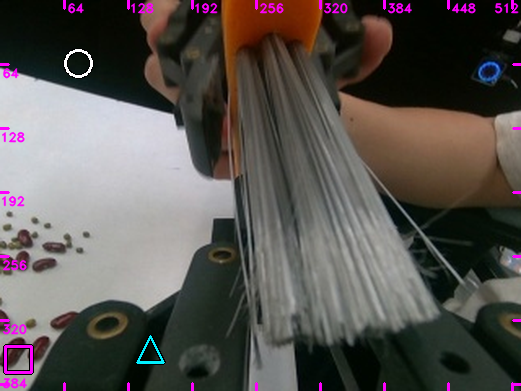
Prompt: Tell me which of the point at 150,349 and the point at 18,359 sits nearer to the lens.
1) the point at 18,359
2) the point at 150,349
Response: 2

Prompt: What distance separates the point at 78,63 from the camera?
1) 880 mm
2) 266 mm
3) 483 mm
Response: 1

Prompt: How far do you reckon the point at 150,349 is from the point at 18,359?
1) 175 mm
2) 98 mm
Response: 1

